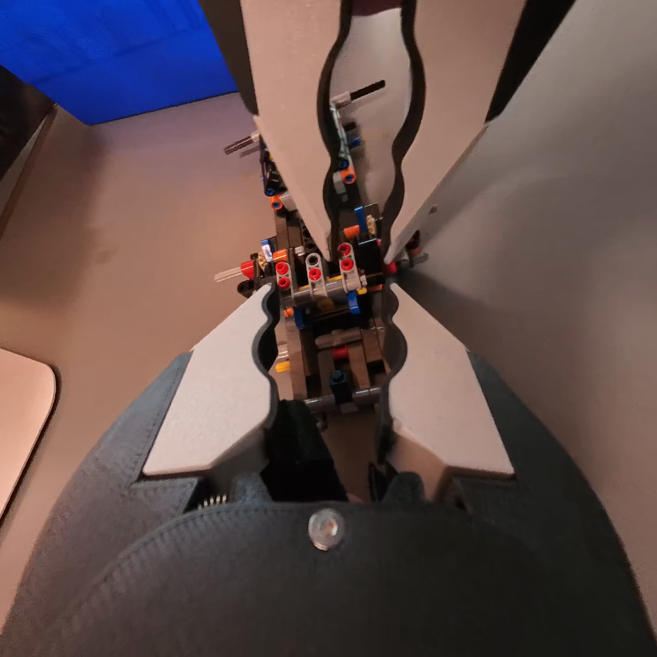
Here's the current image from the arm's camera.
Prompt: Distance of the spot at x=421, y=86 from camera < 3.5 cm?
Response: no

Prompt: Next, the distance between the spot at x=366, y=205 and the spot at x=640, y=514. (in cm) Roughly is fine.
Response: 18 cm

Prompt: Who's closer to the camera, the spot at x=553, y=47 or the spot at x=278, y=295?
Response: the spot at x=278, y=295

Prompt: Please tell me the depth of the spot at x=420, y=47 as seen from the camera. (in cm) Roughly is fine.
Response: 7 cm

Prompt: The spot at x=366, y=205 is less than 40 cm from camera, true?
Response: yes

Prompt: Give the depth of the spot at x=596, y=272 relative to the camera. (in cm) Roughly is fine.
Response: 14 cm

Prompt: Please estimate how far the spot at x=420, y=47 lies from the spot at x=553, y=47. (in cm) Roughly is fine.
Response: 18 cm

Prompt: Would the spot at x=640, y=514 be more than 20 cm from the camera in this shot?
Response: no

